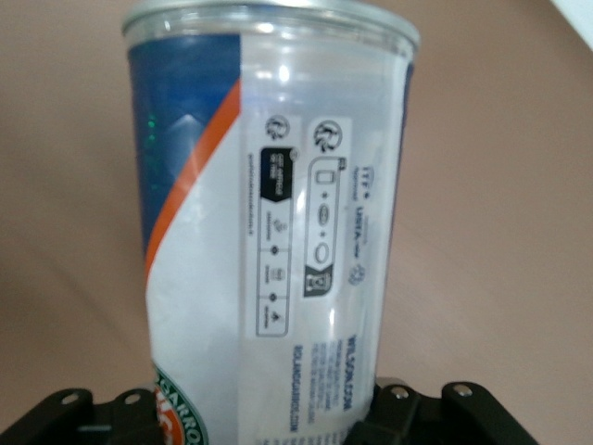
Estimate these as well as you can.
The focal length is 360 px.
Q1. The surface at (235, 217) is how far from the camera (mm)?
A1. The surface at (235, 217) lies at roughly 81 mm from the camera.

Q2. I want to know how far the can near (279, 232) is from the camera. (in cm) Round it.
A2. Along the camera's viewing axis, the can near (279, 232) is 8 cm out.

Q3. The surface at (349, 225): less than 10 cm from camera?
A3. yep

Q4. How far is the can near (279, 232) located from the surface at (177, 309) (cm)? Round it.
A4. The distance separating the can near (279, 232) and the surface at (177, 309) is roughly 3 cm.

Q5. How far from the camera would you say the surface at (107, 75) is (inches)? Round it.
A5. The estimated depth of the surface at (107, 75) from the camera is 12 in.

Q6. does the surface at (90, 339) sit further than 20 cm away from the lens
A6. yep

